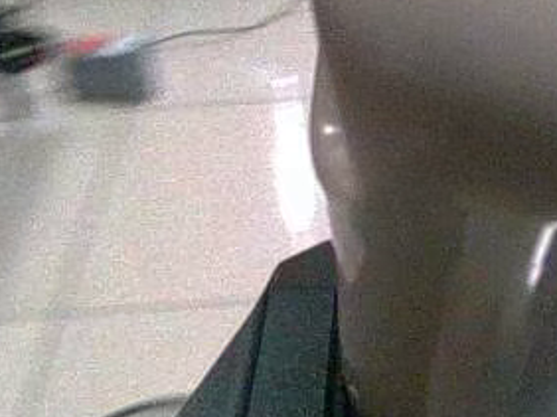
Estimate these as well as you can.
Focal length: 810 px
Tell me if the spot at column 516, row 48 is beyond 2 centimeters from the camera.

Yes.

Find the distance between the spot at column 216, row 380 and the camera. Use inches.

2.7

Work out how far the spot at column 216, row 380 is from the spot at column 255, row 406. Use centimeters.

0.5

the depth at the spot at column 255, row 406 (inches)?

2.6

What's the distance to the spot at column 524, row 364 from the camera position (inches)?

2.2

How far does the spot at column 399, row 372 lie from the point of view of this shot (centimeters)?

6.0

